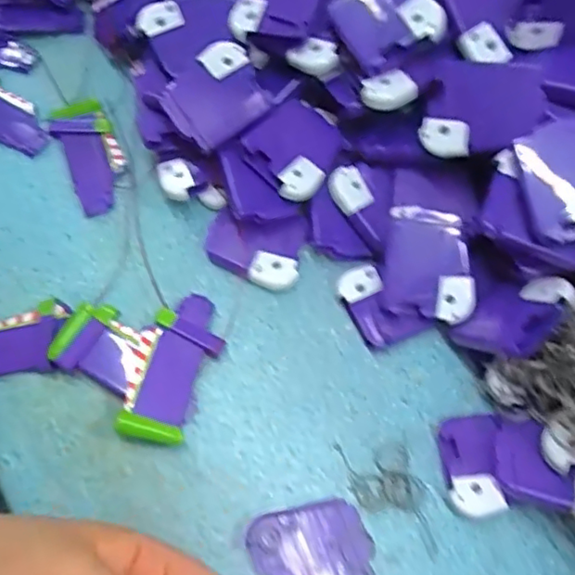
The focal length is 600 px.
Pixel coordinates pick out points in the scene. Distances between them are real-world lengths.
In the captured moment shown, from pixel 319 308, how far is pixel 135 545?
0.17 metres

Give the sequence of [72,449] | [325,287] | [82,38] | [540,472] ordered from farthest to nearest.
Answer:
[82,38]
[325,287]
[72,449]
[540,472]

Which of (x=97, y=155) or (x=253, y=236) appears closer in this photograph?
(x=253, y=236)

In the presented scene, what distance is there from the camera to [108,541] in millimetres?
243

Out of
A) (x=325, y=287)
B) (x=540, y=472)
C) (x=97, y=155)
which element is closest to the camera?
(x=540, y=472)

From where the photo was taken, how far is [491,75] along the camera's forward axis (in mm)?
339

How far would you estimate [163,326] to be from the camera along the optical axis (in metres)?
0.35

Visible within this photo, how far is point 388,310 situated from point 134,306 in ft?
0.51

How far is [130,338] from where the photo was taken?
1.156 feet

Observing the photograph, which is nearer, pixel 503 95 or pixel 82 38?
pixel 503 95

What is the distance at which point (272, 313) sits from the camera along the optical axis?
1.219 feet

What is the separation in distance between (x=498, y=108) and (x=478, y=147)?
0.084 ft

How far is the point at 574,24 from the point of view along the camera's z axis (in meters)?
0.33

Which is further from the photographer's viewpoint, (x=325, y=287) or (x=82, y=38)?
(x=82, y=38)

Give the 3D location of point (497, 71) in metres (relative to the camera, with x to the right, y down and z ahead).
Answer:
(0.118, -0.121, 0.337)

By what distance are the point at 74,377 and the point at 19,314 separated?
2.18 inches

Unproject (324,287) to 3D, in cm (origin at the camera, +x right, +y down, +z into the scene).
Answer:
(2.3, 0.0, 37.7)

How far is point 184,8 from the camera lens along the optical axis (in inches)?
15.16

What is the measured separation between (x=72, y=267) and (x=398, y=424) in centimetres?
22.4

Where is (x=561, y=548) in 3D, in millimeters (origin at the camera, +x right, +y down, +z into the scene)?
(145, 138, 318)

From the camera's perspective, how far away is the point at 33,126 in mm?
426

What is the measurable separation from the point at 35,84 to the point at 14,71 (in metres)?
0.02

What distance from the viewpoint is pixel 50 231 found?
1.305 feet
